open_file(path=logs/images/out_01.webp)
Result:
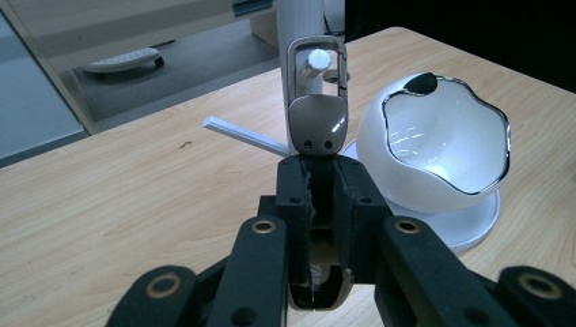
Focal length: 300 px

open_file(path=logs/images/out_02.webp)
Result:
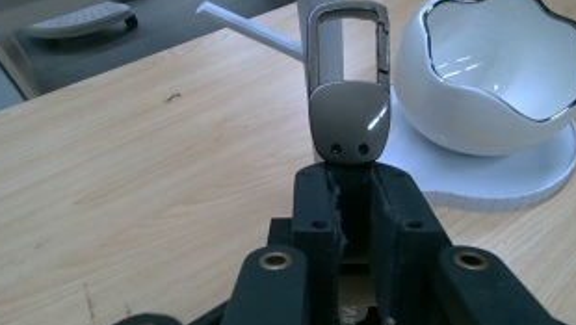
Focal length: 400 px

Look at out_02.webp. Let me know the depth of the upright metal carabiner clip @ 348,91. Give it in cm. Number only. 10.7
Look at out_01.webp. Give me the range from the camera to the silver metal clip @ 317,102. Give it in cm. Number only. 10.4
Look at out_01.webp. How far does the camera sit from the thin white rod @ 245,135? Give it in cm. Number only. 16.6
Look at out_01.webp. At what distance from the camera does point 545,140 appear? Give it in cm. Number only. 37.1
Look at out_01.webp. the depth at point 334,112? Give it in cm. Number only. 10.4
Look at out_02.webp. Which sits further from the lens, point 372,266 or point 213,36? point 213,36
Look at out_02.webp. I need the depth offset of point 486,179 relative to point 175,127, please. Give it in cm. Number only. -10.2
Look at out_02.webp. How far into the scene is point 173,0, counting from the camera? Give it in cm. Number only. 214.4
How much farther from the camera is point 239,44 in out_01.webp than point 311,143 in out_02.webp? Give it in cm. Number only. 172.6
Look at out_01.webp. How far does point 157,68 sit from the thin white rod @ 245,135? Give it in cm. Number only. 199.9
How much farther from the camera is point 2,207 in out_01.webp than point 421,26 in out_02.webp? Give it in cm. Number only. 6.5
